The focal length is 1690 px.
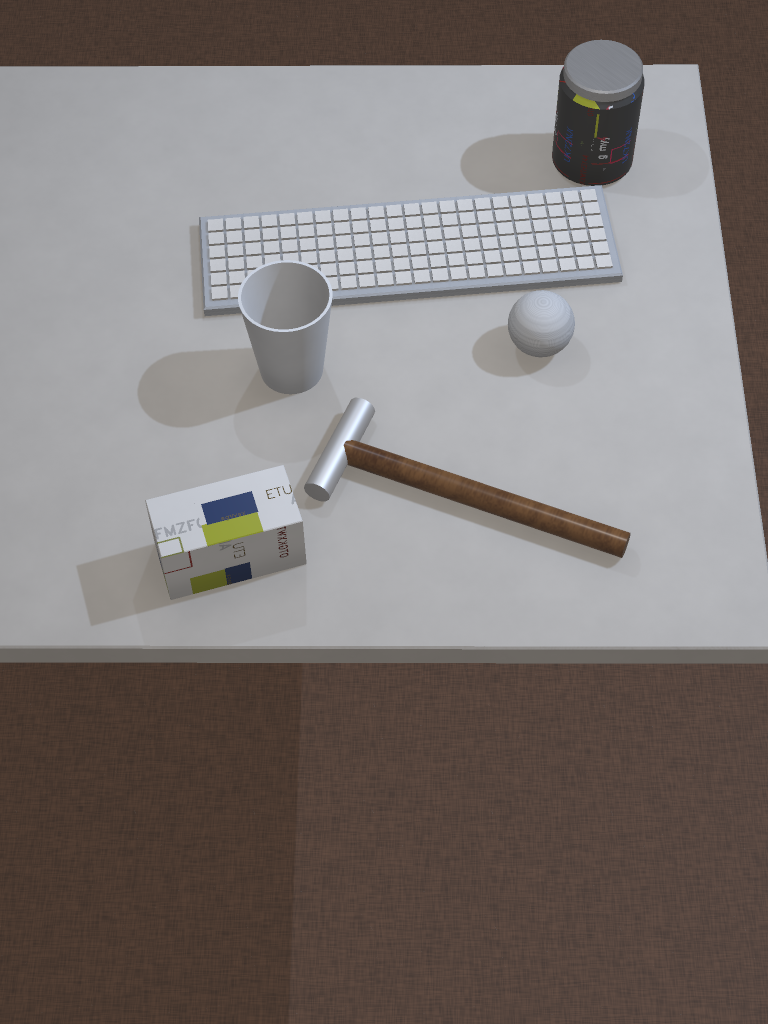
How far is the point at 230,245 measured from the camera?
1774mm

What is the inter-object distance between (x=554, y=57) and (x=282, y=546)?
74.27 inches

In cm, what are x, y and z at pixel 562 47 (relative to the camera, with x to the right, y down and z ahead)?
(33.4, -87.0, 317.0)

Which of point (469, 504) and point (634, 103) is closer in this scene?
point (469, 504)

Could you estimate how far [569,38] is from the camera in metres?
3.183

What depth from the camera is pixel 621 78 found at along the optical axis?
5.699ft

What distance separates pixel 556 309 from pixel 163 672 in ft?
3.330

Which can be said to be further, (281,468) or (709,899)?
(709,899)

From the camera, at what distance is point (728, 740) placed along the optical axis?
7.776ft

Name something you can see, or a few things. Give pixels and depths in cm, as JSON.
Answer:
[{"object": "keyboard", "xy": [419, 246], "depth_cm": 177.0}, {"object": "hammer", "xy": [448, 485], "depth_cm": 159.3}]

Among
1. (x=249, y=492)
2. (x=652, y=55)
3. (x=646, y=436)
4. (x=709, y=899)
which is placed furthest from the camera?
(x=652, y=55)

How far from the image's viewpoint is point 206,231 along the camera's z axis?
1.790 m

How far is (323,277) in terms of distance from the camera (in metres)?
1.621

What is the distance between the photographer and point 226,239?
1.783 metres

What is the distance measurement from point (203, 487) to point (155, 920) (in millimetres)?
907

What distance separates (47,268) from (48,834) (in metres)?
0.874

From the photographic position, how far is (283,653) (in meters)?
1.533

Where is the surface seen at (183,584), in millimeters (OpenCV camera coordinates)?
(-182, 66, 1538)
